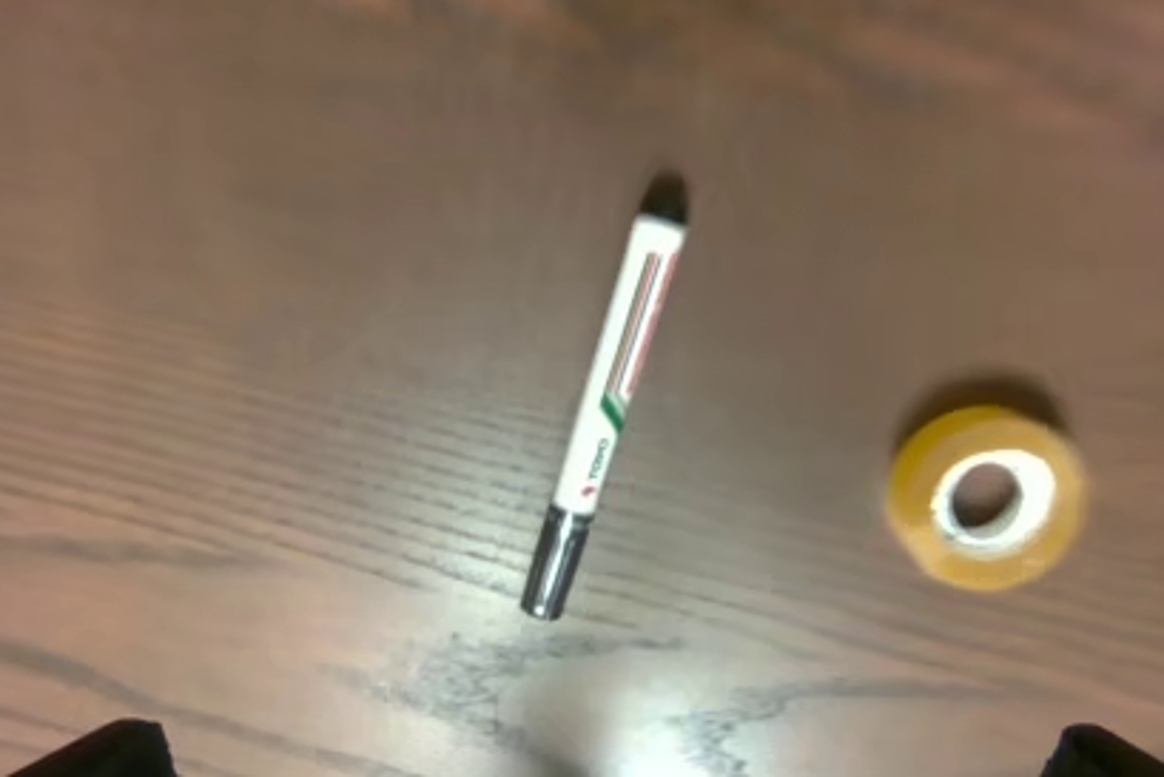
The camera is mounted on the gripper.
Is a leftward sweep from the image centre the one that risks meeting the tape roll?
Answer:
no
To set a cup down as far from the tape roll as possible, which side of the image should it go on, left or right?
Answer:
left
